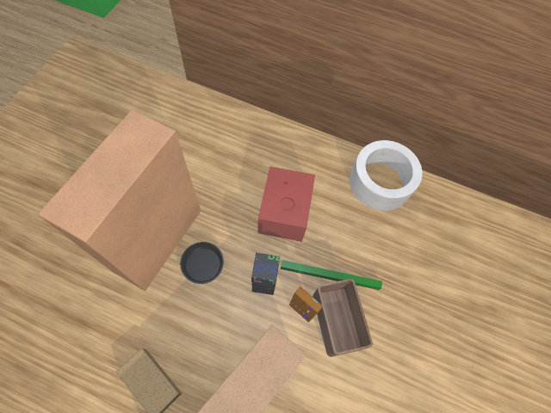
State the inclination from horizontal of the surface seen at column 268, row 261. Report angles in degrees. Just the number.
0
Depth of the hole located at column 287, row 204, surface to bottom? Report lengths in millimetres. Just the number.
3
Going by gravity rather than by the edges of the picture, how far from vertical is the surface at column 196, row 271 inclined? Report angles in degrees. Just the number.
90
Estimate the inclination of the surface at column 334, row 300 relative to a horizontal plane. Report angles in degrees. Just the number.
0
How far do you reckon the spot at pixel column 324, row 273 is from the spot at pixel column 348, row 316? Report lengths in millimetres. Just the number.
69
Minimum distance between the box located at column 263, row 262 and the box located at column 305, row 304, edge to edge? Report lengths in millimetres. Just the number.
26
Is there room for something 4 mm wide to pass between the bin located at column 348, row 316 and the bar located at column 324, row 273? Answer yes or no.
Yes
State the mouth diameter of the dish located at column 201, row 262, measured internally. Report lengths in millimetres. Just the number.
60
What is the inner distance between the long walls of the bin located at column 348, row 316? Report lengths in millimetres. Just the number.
46
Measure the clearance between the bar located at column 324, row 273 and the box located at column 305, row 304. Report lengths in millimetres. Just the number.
40
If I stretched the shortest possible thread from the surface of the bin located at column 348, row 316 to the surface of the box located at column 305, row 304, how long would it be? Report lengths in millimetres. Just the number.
6
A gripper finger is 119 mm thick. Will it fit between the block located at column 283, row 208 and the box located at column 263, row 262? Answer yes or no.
No
